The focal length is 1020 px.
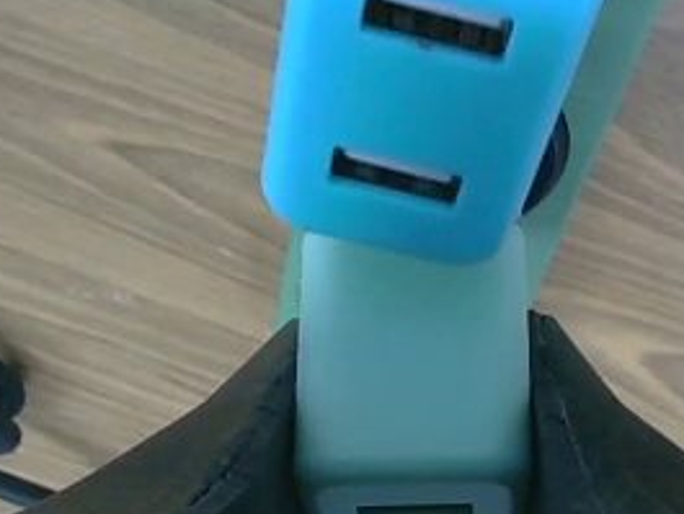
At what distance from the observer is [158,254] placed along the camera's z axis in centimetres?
23.9

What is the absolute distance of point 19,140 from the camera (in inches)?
8.76

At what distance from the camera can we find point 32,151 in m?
0.224

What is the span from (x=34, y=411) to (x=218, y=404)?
0.205 meters

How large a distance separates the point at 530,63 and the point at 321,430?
4.9cm

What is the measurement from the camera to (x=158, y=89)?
0.665 feet

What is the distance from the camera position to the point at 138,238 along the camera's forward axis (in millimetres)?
236

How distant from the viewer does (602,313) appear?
219 millimetres

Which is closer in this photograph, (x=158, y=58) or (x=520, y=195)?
(x=520, y=195)

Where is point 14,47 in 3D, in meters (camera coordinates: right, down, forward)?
(-0.063, -0.041, 0.204)

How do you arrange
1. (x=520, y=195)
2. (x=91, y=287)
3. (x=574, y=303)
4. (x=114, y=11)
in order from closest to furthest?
(x=520, y=195) < (x=114, y=11) < (x=574, y=303) < (x=91, y=287)

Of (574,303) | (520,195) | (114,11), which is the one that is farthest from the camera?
(574,303)

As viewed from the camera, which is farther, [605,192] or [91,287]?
[91,287]

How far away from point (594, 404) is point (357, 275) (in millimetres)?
31

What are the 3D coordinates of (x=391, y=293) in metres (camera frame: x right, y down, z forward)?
(0.006, 0.004, 0.118)

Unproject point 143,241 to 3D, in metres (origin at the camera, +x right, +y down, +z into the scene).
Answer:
(-0.044, -0.004, 0.237)

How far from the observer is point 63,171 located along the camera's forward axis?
22.6 centimetres

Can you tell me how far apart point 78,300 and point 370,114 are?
0.182 meters

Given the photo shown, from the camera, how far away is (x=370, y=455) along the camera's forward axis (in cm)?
11.1

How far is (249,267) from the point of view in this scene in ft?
0.770

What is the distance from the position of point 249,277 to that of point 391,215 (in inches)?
5.53

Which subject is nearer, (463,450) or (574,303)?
(463,450)

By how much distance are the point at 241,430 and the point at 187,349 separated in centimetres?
16.3
